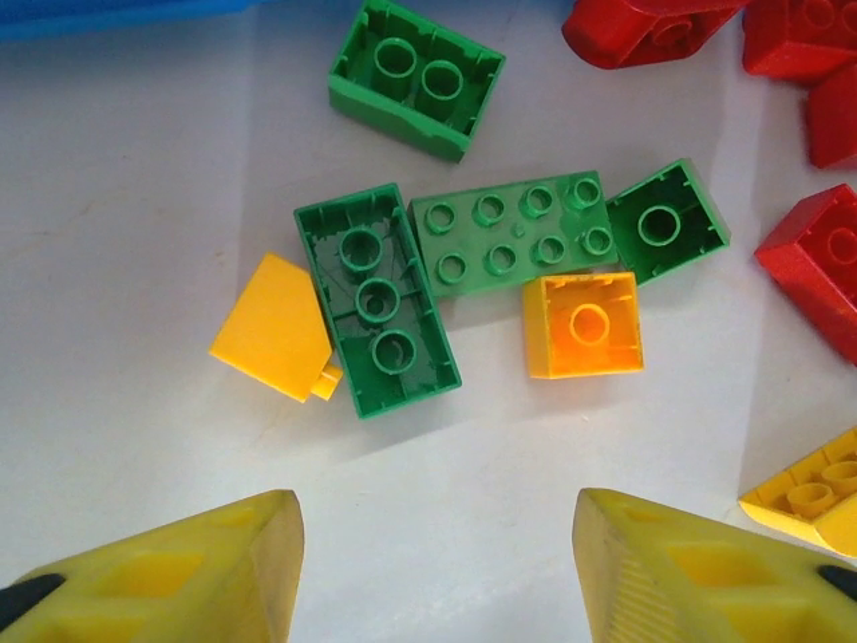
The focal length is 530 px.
Which direction, left or right, in the camera's frame, would you tell someone to slide the gripper so it sits level with the small green brick seen at (x=666, y=221) side to side? Return JSON.
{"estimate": "right"}

In the camera's image, would moving the small green brick seen at (x=666, y=221) straight to the left head it toward the upturned long green brick seen at (x=378, y=306)? Return JSON.
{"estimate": "yes"}

Filling the blank in 'the orange brick seen at (x=583, y=324) is to the ___ of the upturned long green brick seen at (x=378, y=306)', which word makes it true, left or right? Return JSON.
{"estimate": "right"}

